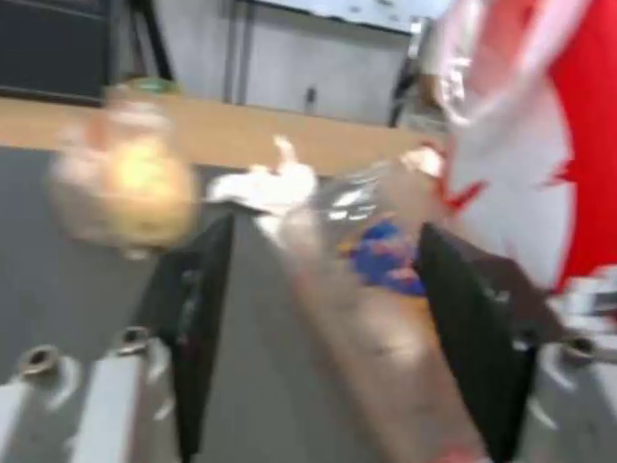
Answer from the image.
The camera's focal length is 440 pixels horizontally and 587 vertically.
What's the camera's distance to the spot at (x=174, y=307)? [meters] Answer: 0.088 meters
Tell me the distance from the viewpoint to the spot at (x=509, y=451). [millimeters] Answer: 90 millimeters
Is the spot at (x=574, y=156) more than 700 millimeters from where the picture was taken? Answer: No
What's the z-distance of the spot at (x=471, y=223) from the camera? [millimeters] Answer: 443 millimeters
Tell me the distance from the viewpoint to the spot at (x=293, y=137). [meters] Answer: 0.655 meters
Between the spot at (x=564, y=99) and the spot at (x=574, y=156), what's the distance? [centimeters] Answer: 3.0 centimeters
